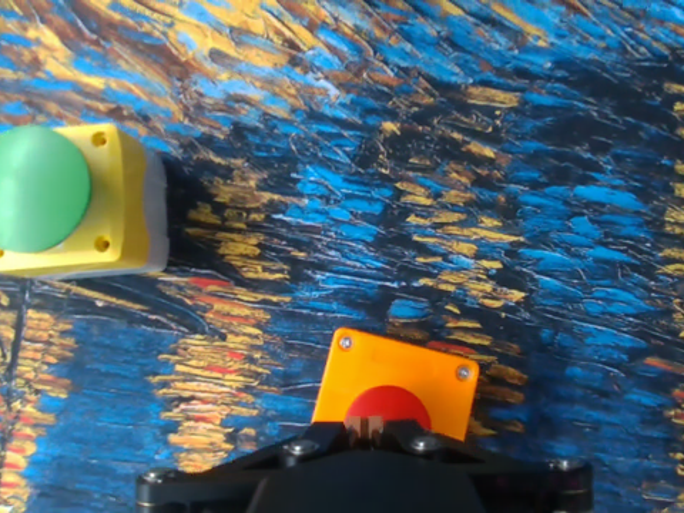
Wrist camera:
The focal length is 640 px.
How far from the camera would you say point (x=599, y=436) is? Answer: Approx. 35.4cm.
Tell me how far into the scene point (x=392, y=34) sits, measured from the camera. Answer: Approx. 39.0cm.
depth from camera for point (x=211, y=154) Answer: Approx. 39.1cm.
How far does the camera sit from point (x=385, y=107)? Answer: Approx. 38.6cm.
